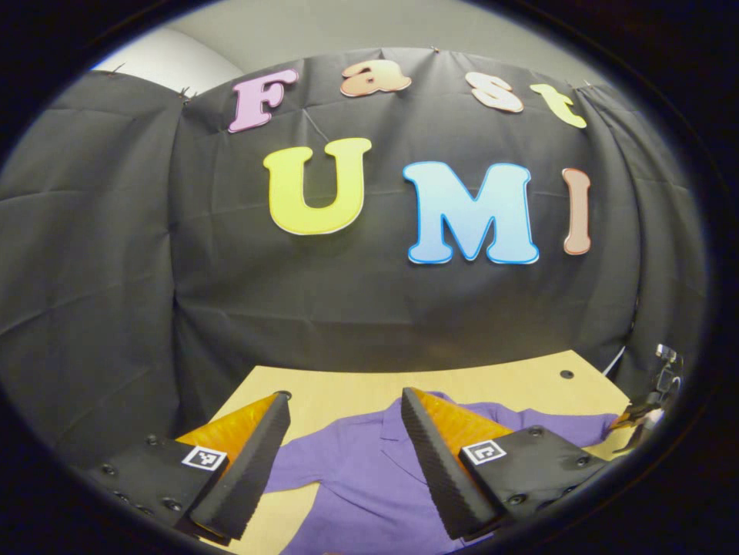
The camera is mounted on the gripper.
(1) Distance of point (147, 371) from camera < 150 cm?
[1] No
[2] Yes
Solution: 2
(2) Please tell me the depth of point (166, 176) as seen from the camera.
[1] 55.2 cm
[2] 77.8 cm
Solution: 2
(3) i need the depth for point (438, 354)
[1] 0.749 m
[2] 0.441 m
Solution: 1
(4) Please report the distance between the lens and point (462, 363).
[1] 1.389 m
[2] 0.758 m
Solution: 2
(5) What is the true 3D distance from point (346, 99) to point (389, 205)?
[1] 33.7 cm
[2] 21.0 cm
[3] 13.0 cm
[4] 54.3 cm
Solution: 4
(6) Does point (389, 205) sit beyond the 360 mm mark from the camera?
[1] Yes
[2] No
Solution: 1
